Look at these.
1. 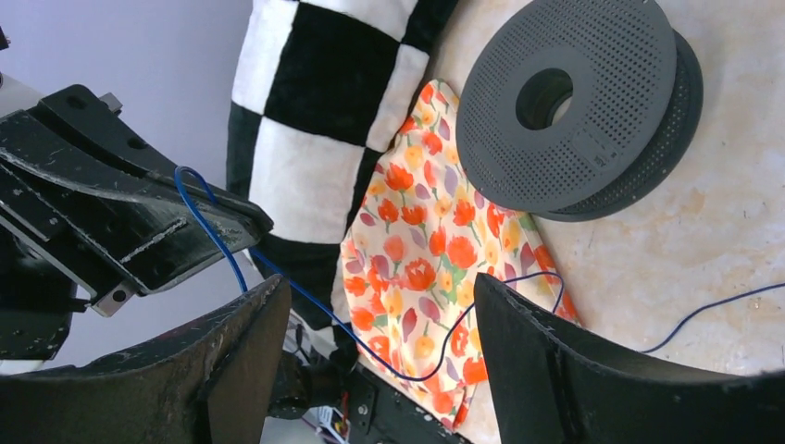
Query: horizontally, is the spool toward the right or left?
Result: right
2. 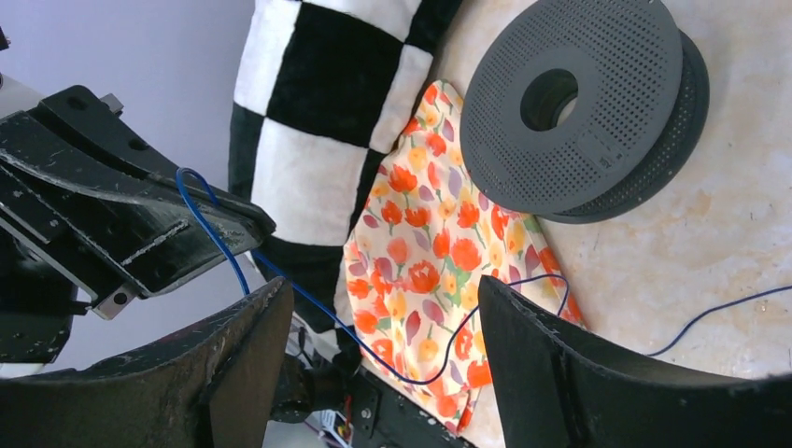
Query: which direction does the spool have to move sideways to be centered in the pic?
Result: left
